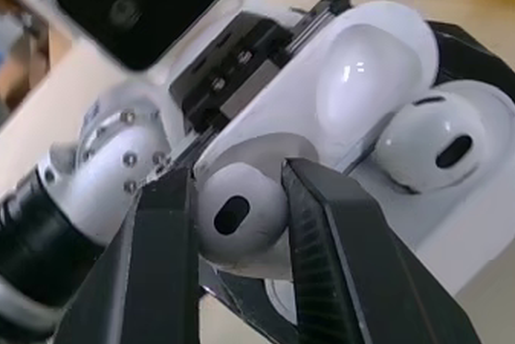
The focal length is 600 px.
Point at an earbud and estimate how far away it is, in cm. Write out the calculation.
Position in the image: (430, 146)
Edge pixels: (387, 173), (478, 113)
Span in the image = sqrt((478 - 387)^2 + (173 - 113)^2) = 109 px
True span: about 2.1 cm
Depth = focal length * true span / span in the image = 600 * 2.1 / 109 = 11.6 cm
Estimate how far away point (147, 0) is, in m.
0.170
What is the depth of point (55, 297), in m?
0.264
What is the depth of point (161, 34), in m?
0.178
